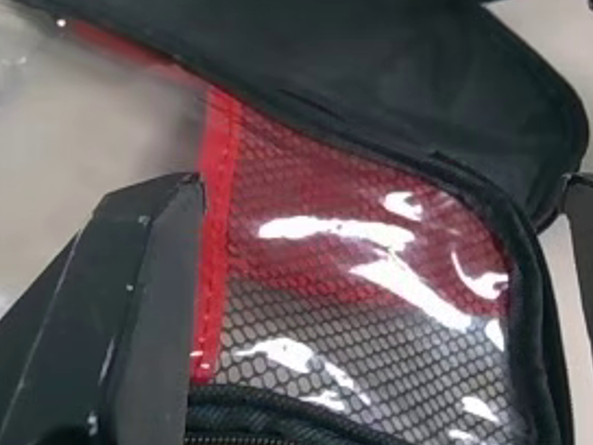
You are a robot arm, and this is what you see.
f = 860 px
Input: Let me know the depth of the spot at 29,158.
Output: 26.2 cm
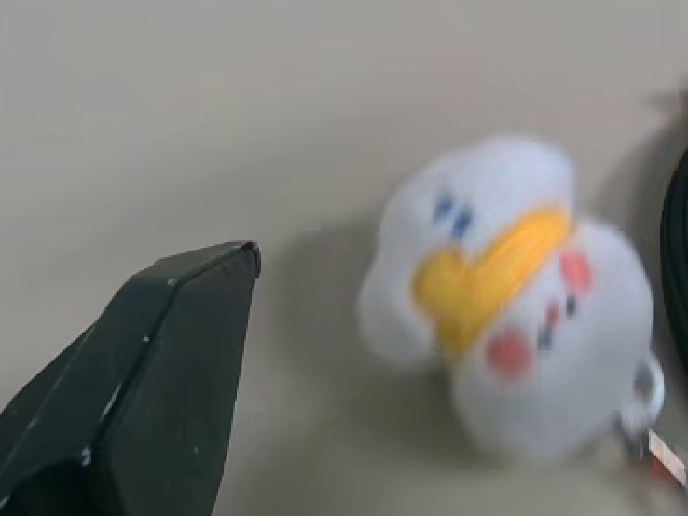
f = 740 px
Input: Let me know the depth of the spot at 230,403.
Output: 9.5 cm
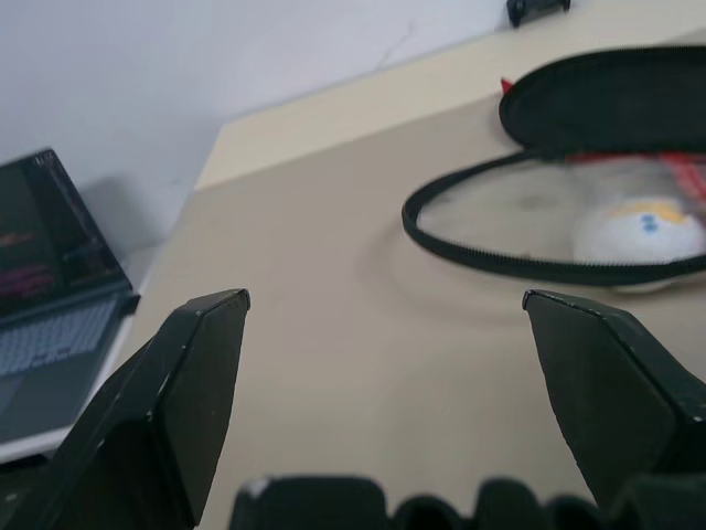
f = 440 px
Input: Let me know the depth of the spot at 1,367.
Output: 65.6 cm
